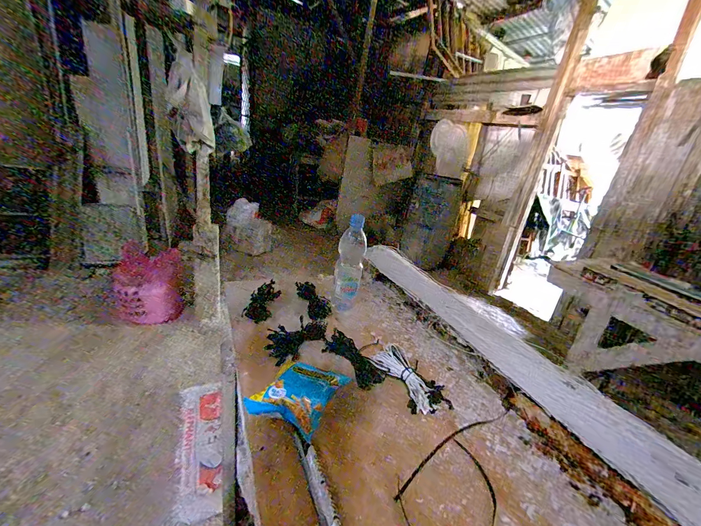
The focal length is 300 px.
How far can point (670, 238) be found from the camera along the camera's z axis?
1.583 m

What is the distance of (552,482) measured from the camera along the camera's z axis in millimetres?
438

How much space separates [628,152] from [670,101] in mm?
313

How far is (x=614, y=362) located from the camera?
3.838 ft

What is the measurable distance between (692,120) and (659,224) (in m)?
0.536

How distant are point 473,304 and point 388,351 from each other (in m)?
2.356

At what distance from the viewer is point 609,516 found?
40.5 cm

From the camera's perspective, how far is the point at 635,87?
1.956 meters

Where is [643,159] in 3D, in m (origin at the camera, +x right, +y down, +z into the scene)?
(1.751, -0.619, 1.815)

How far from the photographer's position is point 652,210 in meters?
1.724

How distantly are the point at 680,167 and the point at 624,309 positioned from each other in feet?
3.520

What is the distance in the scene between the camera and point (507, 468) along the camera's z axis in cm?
44.7

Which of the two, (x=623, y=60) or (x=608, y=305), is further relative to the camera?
(x=623, y=60)

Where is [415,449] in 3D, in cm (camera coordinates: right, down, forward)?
(9.8, 27.9, 45.5)

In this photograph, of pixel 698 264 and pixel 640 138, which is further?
pixel 640 138

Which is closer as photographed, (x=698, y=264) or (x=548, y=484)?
(x=548, y=484)

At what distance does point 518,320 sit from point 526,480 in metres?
2.433

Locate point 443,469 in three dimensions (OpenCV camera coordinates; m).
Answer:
(0.132, 0.294, 0.432)

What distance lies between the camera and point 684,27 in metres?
1.706

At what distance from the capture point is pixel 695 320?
99.4 cm

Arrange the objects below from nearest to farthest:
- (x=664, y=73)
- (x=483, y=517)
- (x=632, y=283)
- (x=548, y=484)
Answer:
(x=483, y=517), (x=548, y=484), (x=632, y=283), (x=664, y=73)

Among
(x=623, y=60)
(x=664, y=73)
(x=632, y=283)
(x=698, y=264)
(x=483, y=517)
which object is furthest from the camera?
(x=623, y=60)

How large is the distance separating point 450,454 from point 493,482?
62 millimetres
